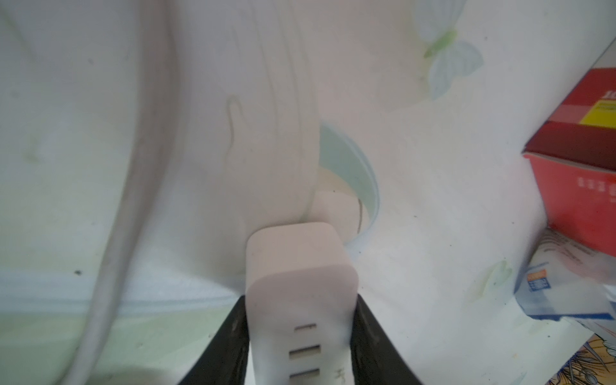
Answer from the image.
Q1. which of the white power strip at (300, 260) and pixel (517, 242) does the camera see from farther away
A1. Pixel (517, 242)

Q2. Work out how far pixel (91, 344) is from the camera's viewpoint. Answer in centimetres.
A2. 8.3 cm

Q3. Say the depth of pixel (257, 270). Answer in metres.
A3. 0.071 m

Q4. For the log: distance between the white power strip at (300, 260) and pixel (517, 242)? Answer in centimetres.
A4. 20.4 cm

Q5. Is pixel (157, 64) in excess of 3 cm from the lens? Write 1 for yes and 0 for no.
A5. 1

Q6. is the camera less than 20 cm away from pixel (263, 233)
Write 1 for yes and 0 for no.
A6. 1

